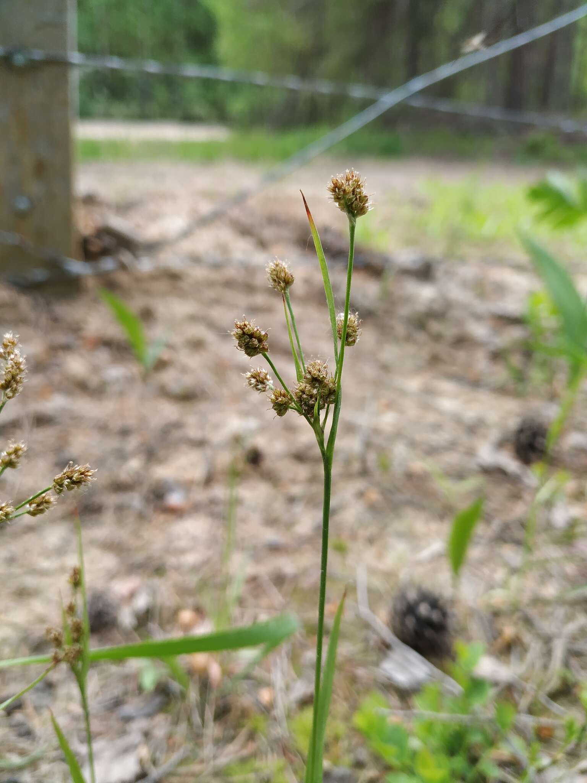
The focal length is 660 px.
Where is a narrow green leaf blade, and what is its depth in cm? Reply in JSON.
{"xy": [204, 640], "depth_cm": 16.6}
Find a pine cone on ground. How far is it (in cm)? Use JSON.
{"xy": [422, 622], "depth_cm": 28.8}
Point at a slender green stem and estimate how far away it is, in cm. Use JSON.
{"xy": [343, 342], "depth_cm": 14.3}
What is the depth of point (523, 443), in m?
0.42
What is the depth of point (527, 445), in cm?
42.4
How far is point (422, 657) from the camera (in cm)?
28.8
